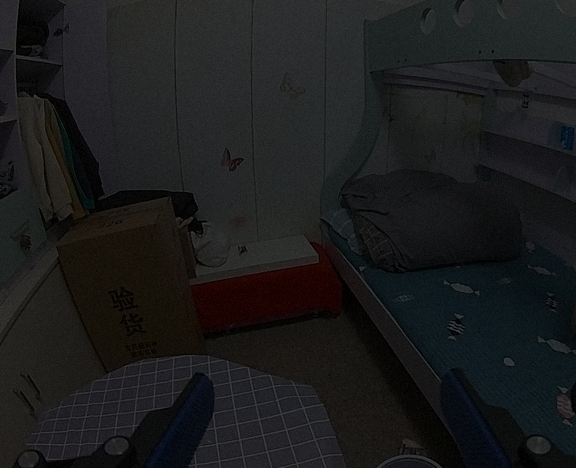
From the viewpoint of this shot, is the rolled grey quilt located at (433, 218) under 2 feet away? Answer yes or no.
No.
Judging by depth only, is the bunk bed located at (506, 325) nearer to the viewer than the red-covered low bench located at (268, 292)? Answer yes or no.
Yes.
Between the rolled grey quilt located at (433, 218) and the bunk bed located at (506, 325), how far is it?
I get 1.9 feet.
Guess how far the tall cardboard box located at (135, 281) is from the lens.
Maybe 3.8 feet.
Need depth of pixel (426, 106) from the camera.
6.1 feet.
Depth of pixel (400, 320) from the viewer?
The camera is 3.8 feet from pixel (400, 320).
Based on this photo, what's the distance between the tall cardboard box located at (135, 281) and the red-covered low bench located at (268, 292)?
Just about 2.4 feet.
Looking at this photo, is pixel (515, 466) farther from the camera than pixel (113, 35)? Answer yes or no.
No.
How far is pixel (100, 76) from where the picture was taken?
That's 4.6 feet.
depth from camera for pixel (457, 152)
6.6 feet, roughly.
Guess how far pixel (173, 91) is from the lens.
Its depth is about 5.2 feet.
